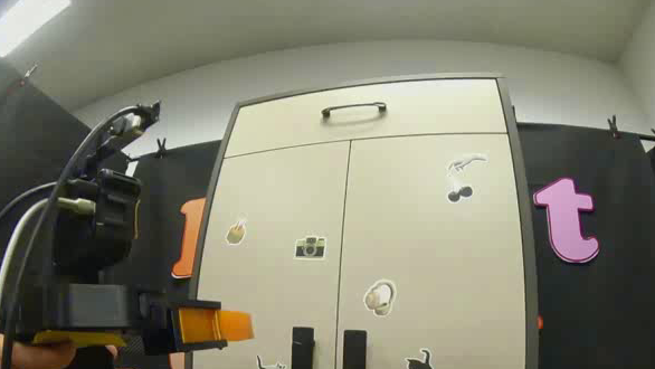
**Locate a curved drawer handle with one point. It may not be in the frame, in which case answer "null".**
(353,109)

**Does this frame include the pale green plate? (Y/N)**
N

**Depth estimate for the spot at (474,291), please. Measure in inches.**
16.3in

